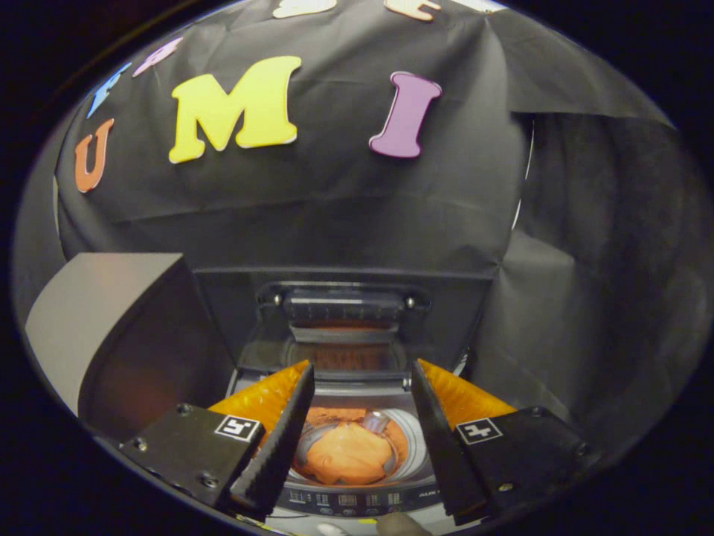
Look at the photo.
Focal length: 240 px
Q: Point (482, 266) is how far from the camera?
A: 64.1 cm
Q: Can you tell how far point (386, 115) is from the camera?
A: 47.5 cm
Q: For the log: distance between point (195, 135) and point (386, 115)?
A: 49.3 cm
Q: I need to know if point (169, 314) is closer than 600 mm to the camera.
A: yes
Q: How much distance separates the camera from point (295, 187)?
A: 57.3 cm
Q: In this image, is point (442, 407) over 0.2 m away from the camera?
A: no
